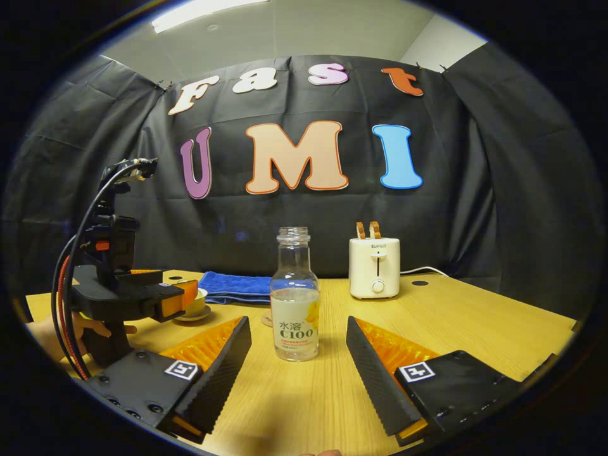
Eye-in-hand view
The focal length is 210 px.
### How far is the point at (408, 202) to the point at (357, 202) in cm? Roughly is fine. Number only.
19

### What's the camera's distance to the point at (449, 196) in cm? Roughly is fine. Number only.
61

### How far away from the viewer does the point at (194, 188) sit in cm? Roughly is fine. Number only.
75

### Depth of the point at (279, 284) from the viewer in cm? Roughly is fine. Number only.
22

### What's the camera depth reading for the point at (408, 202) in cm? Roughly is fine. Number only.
64

